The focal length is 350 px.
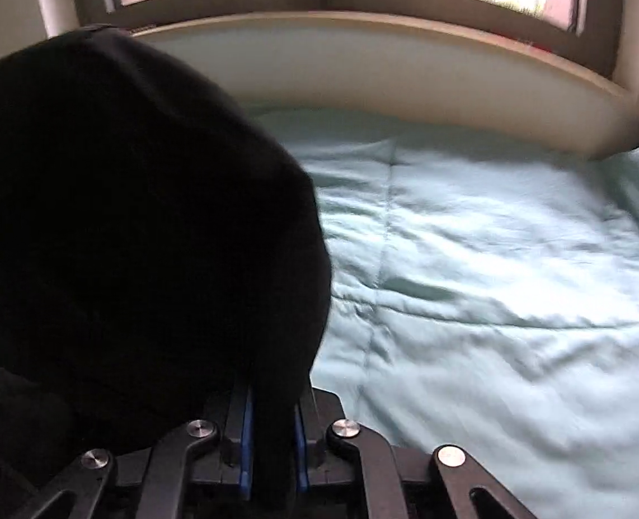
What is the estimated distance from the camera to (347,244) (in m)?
0.40

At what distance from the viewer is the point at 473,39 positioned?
0.41 m

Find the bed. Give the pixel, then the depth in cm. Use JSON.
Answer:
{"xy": [497, 265], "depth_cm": 36.4}

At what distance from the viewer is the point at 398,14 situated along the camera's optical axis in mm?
504

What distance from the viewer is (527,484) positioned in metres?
0.21

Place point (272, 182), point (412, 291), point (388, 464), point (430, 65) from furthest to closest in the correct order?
point (430, 65) → point (412, 291) → point (272, 182) → point (388, 464)

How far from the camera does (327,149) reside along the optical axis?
0.48 m

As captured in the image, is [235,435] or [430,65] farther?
[430,65]

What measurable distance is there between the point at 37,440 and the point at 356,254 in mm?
371

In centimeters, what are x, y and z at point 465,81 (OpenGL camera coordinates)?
(24.1, 28.0, -46.2)

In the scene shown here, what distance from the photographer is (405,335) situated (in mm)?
326

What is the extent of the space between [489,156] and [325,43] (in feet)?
0.99

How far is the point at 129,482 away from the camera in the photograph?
5.4 centimetres

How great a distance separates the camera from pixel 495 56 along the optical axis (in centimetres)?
41.7

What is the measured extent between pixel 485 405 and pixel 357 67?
49.0 cm

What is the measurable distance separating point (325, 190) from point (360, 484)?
1.377 feet

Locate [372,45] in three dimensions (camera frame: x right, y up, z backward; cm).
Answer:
(9.2, 32.8, -45.4)

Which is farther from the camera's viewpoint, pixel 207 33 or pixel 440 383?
pixel 207 33
